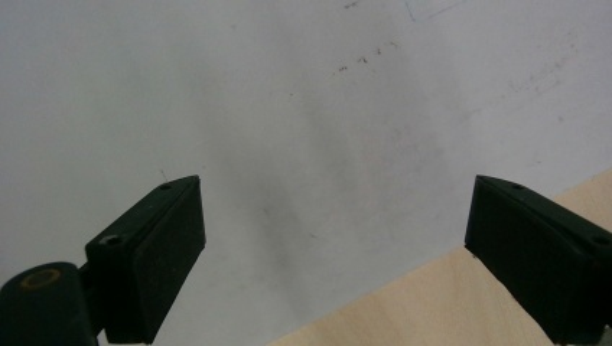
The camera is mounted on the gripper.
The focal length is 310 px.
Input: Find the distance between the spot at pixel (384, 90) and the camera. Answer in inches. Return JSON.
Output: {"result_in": 6.5}
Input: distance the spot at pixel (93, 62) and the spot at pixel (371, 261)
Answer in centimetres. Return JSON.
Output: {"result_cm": 17.4}
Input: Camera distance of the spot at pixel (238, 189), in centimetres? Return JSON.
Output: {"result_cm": 16.2}
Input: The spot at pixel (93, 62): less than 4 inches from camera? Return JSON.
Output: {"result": false}
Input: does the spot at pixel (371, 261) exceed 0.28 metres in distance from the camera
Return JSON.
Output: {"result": false}
